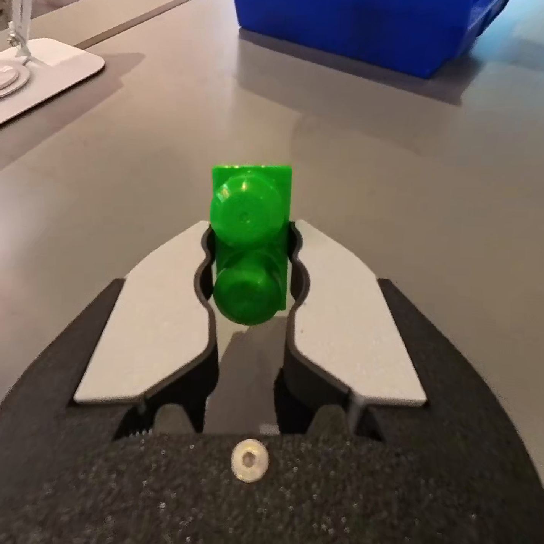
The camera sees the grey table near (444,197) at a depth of 9.1 inches.
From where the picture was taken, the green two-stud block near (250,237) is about 4.2 inches away.
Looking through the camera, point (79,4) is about 18.3 inches away.
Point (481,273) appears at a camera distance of 7.8 inches.
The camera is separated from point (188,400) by 2.9 inches.
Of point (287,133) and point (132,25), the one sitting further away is point (132,25).
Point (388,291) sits 3.6 inches from the camera.
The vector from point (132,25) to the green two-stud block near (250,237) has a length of 20.2 inches.
